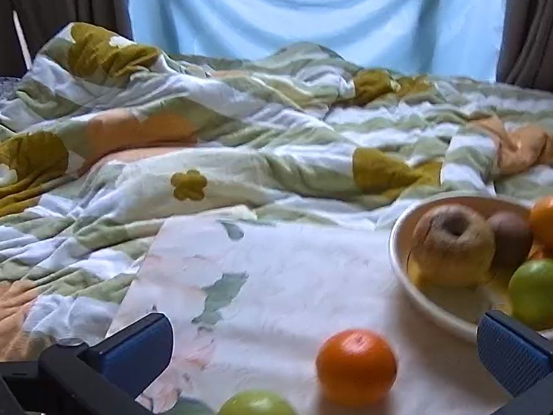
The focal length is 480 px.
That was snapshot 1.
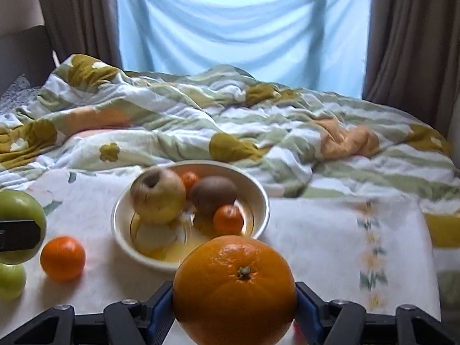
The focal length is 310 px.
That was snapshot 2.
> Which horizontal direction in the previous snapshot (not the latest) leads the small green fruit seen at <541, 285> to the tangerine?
left
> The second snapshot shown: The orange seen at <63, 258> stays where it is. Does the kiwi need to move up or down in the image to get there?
down
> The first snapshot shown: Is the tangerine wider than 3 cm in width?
yes
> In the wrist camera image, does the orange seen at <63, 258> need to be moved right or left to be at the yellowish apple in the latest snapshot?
right
